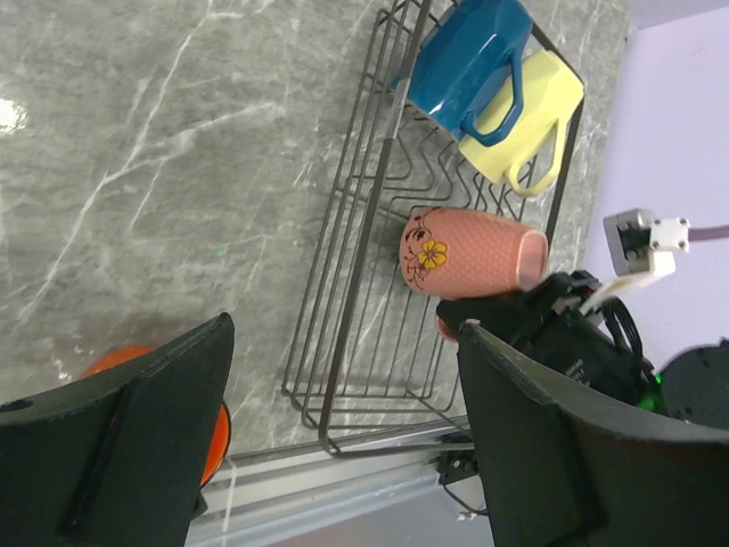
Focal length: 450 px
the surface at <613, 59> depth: 76cm
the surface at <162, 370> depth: 10cm
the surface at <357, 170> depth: 44cm
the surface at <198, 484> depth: 12cm
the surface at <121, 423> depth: 8cm
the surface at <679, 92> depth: 76cm
